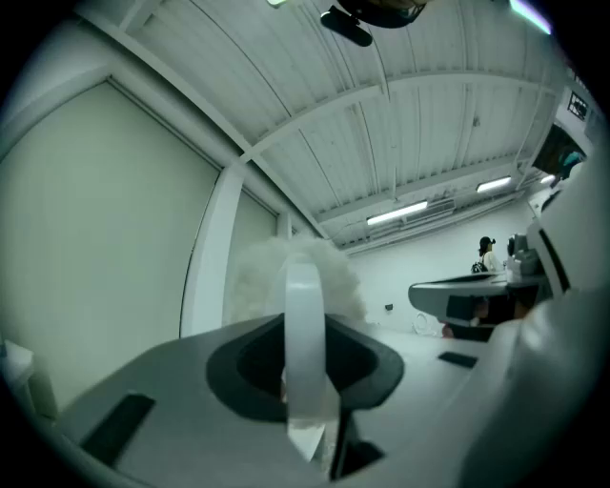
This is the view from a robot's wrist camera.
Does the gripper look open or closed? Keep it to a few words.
It looks closed
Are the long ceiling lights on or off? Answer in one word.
On
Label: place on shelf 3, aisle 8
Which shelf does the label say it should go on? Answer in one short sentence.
It should go on shelf 3.
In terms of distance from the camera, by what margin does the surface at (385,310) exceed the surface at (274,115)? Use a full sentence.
The depth offset of the surface at (385,310) relative to the surface at (274,115) is 1.65 meters.
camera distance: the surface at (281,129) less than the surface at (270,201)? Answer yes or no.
yes
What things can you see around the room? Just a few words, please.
Ceiling lights, a person in a dark cap, pale wall panels, grey equipment
